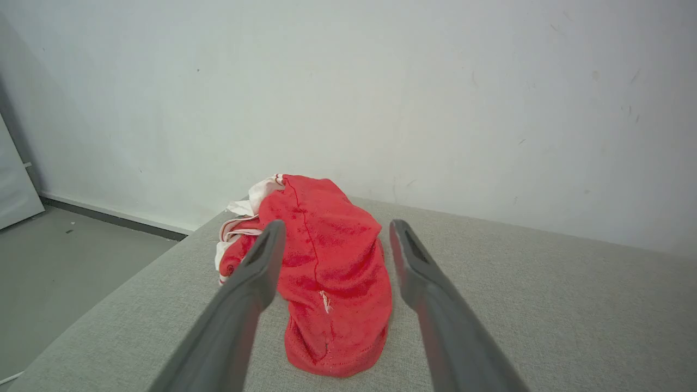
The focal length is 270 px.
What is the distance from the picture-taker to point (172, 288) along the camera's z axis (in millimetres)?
301

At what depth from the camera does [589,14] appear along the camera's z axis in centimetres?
41.8

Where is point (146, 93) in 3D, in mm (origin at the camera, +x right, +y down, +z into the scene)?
(-550, -268, 728)

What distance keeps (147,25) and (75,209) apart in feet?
3.06

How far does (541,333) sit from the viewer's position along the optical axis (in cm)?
24.5

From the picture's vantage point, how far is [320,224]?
30.9cm

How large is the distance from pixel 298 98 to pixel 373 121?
0.18 meters

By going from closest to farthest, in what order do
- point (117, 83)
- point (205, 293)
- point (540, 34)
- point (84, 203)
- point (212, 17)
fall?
point (205, 293), point (540, 34), point (212, 17), point (117, 83), point (84, 203)

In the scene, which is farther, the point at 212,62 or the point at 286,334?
the point at 212,62

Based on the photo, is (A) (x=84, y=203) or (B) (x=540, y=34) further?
(A) (x=84, y=203)

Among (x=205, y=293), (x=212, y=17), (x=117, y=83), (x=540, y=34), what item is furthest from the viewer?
(x=117, y=83)

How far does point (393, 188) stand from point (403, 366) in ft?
1.52

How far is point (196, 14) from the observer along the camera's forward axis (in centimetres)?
59.6

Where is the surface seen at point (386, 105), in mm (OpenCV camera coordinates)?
(88, -180, 576)

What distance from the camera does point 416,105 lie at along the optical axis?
0.56 m

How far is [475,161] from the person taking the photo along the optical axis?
1.877 feet

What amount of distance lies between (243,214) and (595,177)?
2.188 ft

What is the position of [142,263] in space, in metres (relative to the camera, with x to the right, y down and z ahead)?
(-0.673, 0.246, 0.878)

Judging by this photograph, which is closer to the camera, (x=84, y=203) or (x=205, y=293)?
(x=205, y=293)

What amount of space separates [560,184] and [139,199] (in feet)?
4.08

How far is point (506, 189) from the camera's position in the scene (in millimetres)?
576

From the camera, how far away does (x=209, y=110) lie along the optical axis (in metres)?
0.70

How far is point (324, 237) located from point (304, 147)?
16.13 inches
